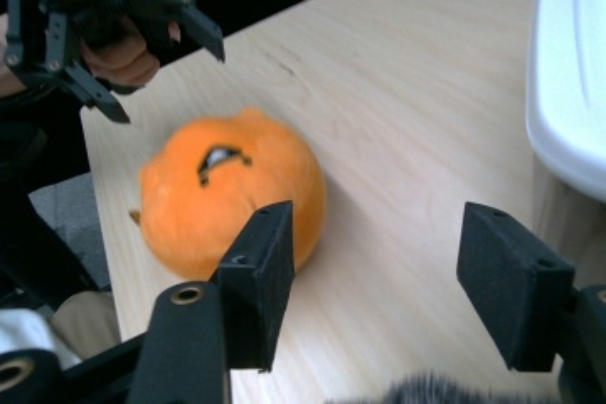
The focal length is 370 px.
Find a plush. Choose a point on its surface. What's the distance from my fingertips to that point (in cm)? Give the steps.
Where the fingertips would meet: pixel (370, 223), depth ≈ 11.2 cm
Plush: pixel (236, 164), depth ≈ 20.9 cm
Forward = object depth − fingertip depth = 20.9 − 11.2 = 9.7 cm
Right of the fingertips ≈ -6.9 cm
Down from the fingertips ≈ -2.8 cm
Straight-line distance = √(forward² + right² + down²) = √(9.7² + (-6.9)² + (-2.8)²) = 12.2 cm
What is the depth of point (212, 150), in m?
0.21
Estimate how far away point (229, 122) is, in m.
0.25
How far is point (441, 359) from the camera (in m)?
0.21
